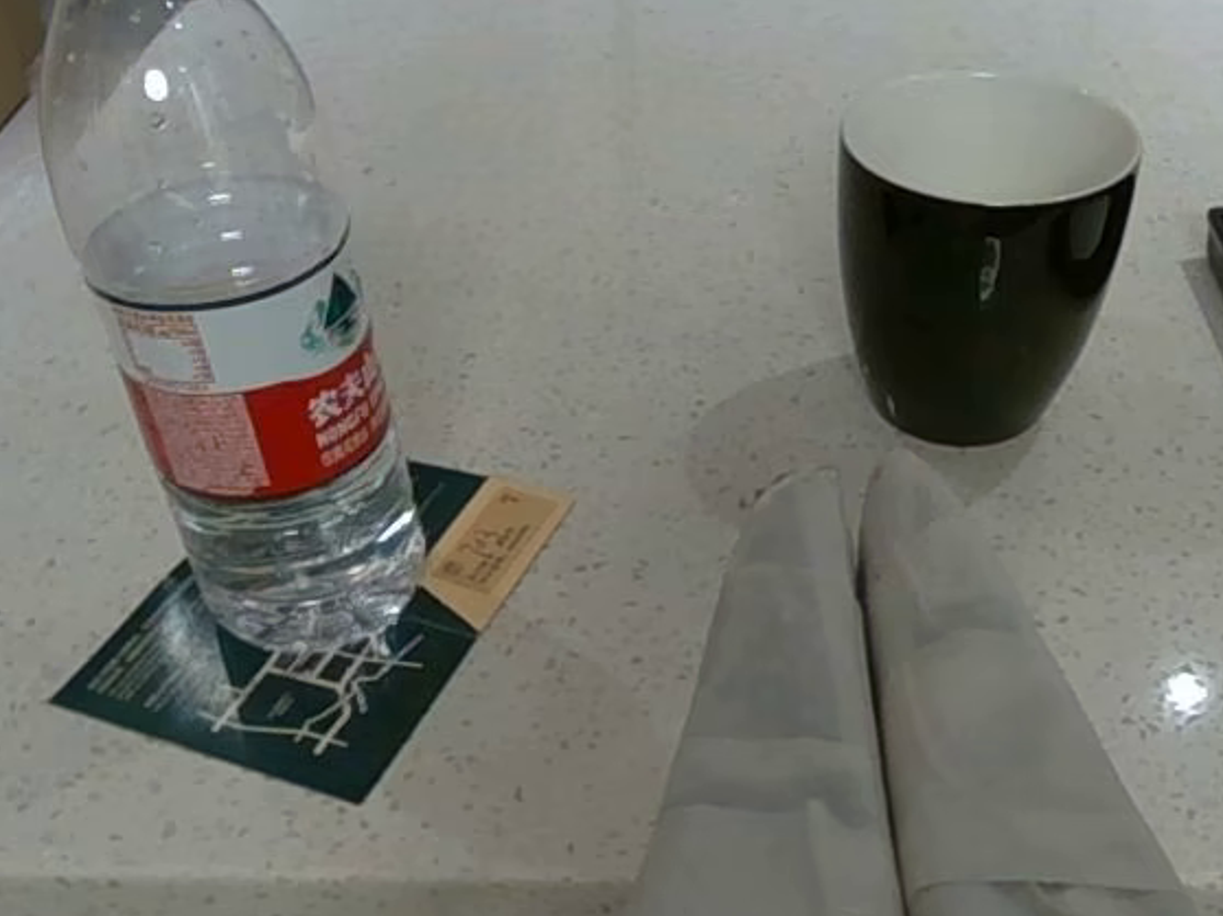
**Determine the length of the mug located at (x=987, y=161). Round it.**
approx. 12 cm

